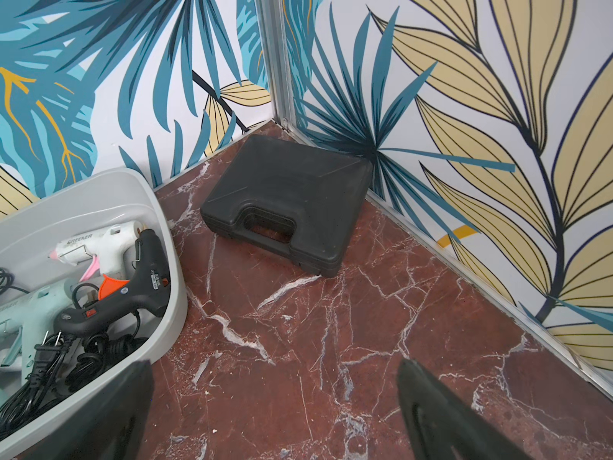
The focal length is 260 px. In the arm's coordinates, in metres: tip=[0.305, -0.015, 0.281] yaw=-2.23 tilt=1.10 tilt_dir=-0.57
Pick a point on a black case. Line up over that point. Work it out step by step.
Black case: at (292, 189)
Where the gripper would land: (311, 411)
Error right in the picture ≈ -0.006 m
Error up in the picture ≈ 0.265 m
Picture right, in the arm's axes = (cos(yaw), sin(yaw)) = (cos(-2.23), sin(-2.23)) = (-0.612, -0.790)
Picture up, in the arm's axes = (-sin(yaw), cos(yaw)) = (0.790, -0.612)
Move = error right × picture right + error up × picture up = -0.006 × (-0.612, -0.790) + 0.265 × (0.790, -0.612) = (0.213, -0.157) m
Target = tip + move = (0.305, -0.015) + (0.213, -0.157) = (0.518, -0.172) m
Distance to move = √(0.213² + (-0.157)²) = 0.265 m
Lined up already (within 0.02 m)? 0.265 ≥ 0.02, so no
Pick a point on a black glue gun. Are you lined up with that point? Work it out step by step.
Black glue gun: at (145, 293)
Where the gripper would land: (311, 411)
Error right in the picture ≈ -0.227 m
Error up in the picture ≈ 0.129 m
Picture right, in the arm's axes = (cos(yaw), sin(yaw)) = (cos(-2.23), sin(-2.23)) = (-0.612, -0.790)
Picture up, in the arm's axes = (-sin(yaw), cos(yaw)) = (0.790, -0.612)
Move = error right × picture right + error up × picture up = -0.227 × (-0.612, -0.790) + 0.129 × (0.790, -0.612) = (0.241, 0.100) m
Target = tip + move = (0.305, -0.015) + (0.241, 0.100) = (0.546, 0.085) m
Distance to move = √(0.241² + 0.100²) = 0.261 m
Lined up (within 0.02 m)? 0.261 ≥ 0.02, so no
